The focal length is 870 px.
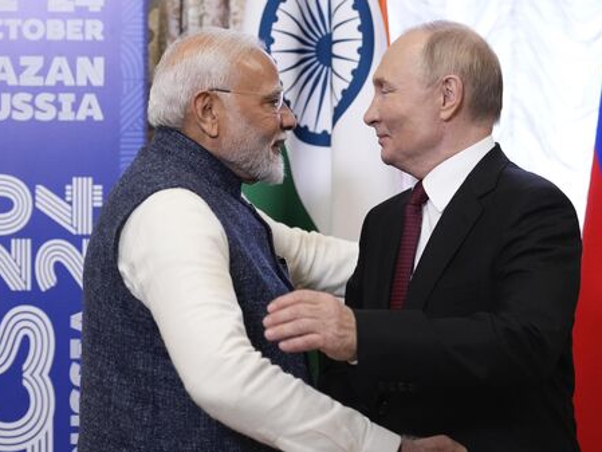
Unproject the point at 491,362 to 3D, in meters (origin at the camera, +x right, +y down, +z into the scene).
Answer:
(0.30, 0.21, 1.37)

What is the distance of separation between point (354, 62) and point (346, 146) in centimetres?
23

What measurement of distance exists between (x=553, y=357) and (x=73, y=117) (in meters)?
1.52

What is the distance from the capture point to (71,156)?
2.40 meters

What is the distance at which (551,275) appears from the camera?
1408 millimetres

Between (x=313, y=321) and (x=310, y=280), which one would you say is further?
(x=310, y=280)

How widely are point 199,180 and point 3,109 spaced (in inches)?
40.8

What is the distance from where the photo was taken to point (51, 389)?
2.41m

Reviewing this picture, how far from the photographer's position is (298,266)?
7.19 feet

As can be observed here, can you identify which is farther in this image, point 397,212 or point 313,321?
point 397,212

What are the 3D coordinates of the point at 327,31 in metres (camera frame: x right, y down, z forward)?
(0.08, -0.55, 2.46)

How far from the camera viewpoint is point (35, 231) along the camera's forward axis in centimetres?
240

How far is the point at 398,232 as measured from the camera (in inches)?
68.8

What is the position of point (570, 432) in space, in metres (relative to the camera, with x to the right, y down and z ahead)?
(0.47, 0.36, 1.55)

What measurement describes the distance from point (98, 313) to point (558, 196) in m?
0.82

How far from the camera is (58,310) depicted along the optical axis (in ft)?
7.93

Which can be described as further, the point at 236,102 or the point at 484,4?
the point at 484,4

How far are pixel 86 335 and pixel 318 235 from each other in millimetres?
816

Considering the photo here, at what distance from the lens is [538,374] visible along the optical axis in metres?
1.42

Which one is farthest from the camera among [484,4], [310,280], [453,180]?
[484,4]

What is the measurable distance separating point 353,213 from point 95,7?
0.91 m

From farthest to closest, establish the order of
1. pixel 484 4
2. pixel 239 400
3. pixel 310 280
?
pixel 484 4 → pixel 310 280 → pixel 239 400

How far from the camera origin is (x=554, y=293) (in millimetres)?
1398
